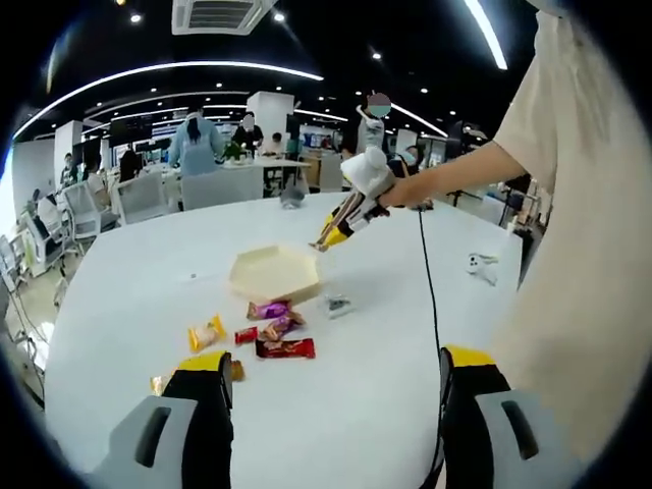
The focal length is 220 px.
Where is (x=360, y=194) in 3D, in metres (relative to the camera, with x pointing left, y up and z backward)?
(-0.052, 0.104, -0.380)

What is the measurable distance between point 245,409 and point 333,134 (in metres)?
6.36

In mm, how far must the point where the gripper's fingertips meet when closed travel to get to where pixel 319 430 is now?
197

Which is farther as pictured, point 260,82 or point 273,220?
point 260,82

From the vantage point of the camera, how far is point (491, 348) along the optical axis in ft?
1.09

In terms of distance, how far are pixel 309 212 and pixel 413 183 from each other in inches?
26.02

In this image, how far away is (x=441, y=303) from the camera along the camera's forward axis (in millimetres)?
470

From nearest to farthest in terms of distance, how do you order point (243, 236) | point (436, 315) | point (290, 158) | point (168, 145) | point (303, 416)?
point (303, 416)
point (436, 315)
point (243, 236)
point (290, 158)
point (168, 145)

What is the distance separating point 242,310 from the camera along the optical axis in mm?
388

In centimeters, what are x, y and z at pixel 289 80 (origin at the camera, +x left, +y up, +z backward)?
(101.5, 414.7, -397.4)

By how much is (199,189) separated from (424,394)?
121.4 centimetres

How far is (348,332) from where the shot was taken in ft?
1.23

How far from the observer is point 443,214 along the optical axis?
128.9 cm

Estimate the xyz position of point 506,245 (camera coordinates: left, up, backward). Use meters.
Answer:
(-1.020, 0.038, -0.953)

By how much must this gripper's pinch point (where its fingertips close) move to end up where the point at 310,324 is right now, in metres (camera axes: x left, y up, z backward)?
(0.037, -0.084, -0.257)

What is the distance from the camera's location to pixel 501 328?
385 millimetres

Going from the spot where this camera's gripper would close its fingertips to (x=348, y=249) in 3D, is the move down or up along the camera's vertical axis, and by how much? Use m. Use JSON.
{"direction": "up", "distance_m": 0.058}

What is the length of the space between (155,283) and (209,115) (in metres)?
6.63

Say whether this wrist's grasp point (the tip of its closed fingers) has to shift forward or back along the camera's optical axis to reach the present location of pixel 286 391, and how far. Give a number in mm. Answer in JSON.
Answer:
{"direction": "forward", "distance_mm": 131}

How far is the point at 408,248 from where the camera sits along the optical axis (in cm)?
73.4

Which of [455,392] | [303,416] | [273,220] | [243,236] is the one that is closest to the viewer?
[455,392]

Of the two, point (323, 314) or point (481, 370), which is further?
point (323, 314)

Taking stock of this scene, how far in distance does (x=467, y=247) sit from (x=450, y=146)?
5.532ft

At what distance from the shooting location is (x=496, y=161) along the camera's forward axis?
254mm

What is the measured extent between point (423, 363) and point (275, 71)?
213.86 inches

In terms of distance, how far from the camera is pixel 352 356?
32.7 centimetres

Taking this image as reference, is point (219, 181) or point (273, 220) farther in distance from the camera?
point (219, 181)
